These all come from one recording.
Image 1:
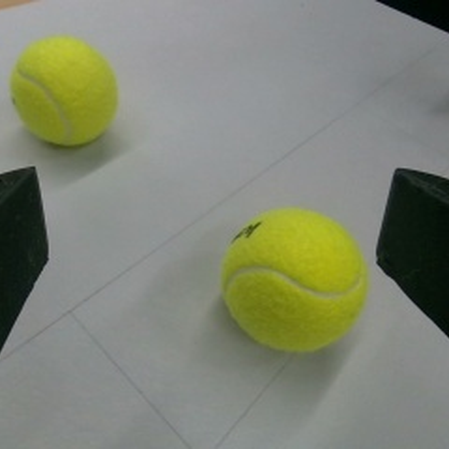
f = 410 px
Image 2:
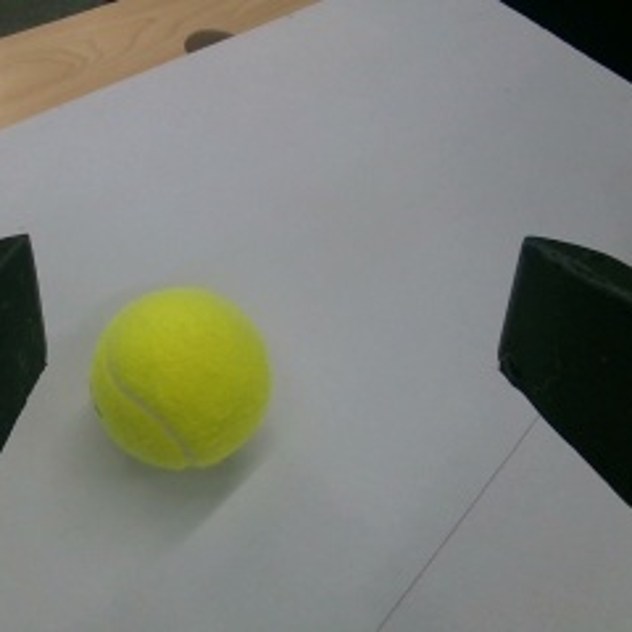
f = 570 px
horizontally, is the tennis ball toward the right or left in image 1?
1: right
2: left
1
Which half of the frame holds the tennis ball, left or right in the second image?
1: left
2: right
1
